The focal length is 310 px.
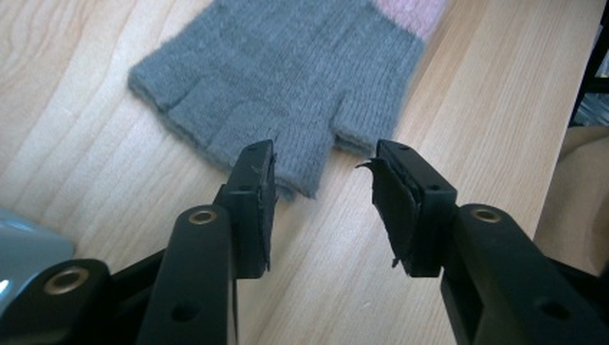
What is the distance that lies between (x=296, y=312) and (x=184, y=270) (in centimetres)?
9.6

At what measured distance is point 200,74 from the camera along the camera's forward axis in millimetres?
153

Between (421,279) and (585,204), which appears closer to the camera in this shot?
(421,279)

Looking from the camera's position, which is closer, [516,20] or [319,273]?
[319,273]

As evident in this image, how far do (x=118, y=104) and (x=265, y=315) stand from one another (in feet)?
0.383

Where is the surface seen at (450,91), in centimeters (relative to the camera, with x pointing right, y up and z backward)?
(8.6, 4.8, -18.4)

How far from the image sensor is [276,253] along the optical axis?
144mm

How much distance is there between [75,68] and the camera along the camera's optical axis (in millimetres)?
142

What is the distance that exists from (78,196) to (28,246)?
0.116 ft

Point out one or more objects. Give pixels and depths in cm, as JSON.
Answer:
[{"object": "glove", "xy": [287, 79], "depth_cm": 15.9}]

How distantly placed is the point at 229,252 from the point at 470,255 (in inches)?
1.99

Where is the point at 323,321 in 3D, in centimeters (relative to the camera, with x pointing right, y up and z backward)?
(0.9, -6.8, -14.2)

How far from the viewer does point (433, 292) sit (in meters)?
0.156

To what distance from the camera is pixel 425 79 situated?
0.182m

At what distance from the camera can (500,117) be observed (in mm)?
189

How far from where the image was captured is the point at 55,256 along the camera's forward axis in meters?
0.112

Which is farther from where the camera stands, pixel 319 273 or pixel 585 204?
pixel 585 204

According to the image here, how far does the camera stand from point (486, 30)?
0.660 ft
